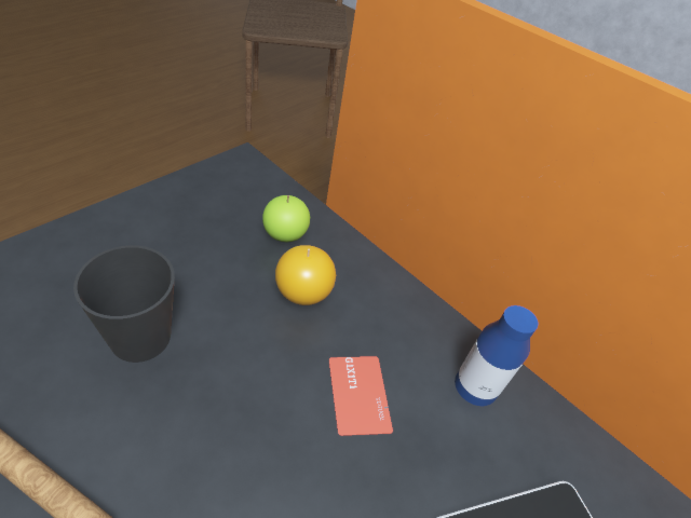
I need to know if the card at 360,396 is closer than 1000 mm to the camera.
yes

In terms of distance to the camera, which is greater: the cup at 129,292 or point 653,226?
point 653,226

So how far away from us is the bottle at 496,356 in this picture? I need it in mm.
477 mm

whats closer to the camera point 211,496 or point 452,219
point 211,496

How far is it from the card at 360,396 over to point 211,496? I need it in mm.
170 mm

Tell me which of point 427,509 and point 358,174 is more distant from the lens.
point 358,174

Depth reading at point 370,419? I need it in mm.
506 mm

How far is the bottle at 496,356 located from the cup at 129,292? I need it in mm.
372 mm

